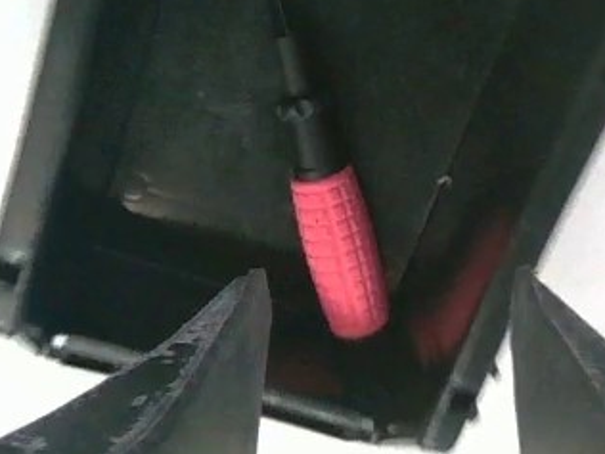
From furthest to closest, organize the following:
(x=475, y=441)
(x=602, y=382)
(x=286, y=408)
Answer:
(x=475, y=441), (x=286, y=408), (x=602, y=382)

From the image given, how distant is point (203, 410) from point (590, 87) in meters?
0.12

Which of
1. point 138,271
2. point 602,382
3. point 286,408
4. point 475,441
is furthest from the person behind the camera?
point 475,441

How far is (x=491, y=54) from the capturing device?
242mm

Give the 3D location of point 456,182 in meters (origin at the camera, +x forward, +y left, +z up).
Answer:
(0.247, -0.047, 0.013)

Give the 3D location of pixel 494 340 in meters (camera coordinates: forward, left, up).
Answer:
(0.200, -0.047, -0.028)

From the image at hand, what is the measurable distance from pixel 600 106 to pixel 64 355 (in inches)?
6.20

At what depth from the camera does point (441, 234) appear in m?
0.25

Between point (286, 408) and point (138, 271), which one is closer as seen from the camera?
point (286, 408)

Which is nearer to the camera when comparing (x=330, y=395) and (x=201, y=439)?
(x=201, y=439)

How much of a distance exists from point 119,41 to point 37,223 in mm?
54

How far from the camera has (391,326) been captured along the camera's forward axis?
0.861ft

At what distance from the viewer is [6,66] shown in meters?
0.25

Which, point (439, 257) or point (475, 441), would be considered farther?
point (475, 441)

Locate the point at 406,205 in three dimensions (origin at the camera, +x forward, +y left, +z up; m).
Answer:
(0.263, -0.034, 0.007)

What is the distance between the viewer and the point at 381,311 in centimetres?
26.1

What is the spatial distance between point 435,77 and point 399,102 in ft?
0.04

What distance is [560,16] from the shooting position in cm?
20.0

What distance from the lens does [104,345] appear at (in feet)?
0.78

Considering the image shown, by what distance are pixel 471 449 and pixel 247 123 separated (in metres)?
0.15

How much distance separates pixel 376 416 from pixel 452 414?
0.04 m

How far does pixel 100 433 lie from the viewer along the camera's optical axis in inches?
3.28

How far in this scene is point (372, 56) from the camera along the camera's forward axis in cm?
24.4
